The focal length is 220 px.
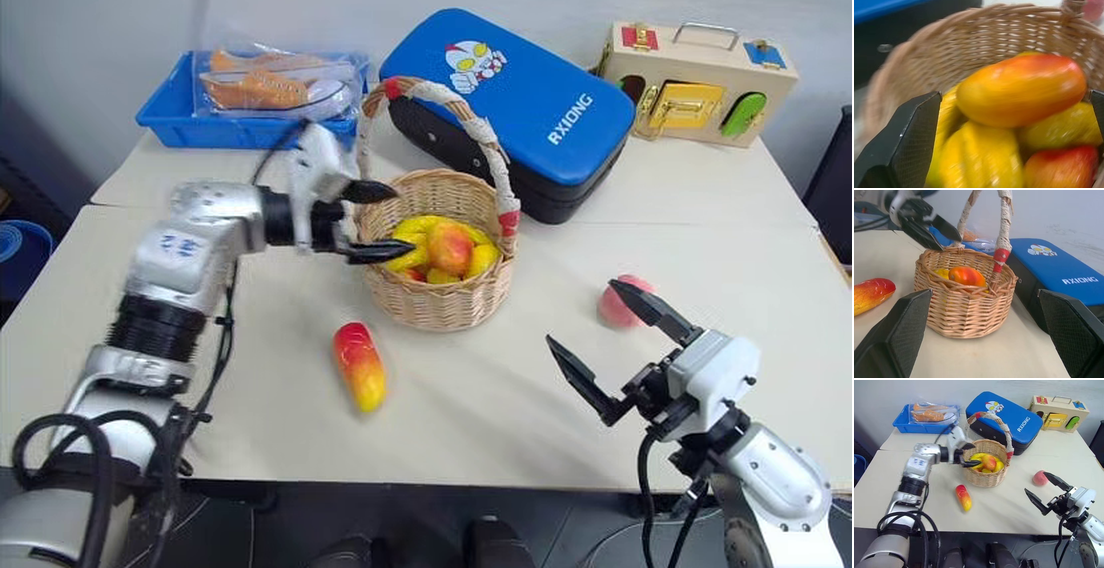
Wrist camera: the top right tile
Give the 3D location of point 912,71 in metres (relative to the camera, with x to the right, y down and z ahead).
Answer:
(-0.060, -0.020, 0.200)

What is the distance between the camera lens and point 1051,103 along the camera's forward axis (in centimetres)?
14.9

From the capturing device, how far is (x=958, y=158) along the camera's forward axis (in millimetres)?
165

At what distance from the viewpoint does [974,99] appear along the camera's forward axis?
0.16 meters

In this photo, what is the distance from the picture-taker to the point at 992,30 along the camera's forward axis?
0.700 ft

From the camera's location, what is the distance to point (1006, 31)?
0.21 m

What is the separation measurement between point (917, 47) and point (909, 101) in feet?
0.40

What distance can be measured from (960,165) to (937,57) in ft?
0.34

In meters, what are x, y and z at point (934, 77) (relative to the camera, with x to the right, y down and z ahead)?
(-0.045, -0.017, 0.223)

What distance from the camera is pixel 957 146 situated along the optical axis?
0.17 meters

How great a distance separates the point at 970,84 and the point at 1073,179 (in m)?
0.09

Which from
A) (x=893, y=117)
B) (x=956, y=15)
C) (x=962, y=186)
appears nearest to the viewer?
(x=893, y=117)

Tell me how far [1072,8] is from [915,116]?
0.473 feet

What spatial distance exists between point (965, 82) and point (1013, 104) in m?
0.04

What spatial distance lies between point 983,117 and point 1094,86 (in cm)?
10.3

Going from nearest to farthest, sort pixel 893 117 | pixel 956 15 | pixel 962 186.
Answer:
pixel 893 117, pixel 962 186, pixel 956 15

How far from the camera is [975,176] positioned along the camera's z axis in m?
0.15

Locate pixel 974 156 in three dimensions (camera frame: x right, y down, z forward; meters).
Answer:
(-0.003, 0.044, 0.160)

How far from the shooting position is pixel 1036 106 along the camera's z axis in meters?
0.15

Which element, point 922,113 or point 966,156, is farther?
point 966,156

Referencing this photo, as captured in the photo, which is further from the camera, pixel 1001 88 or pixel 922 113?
pixel 1001 88

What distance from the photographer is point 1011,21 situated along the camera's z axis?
0.20 metres
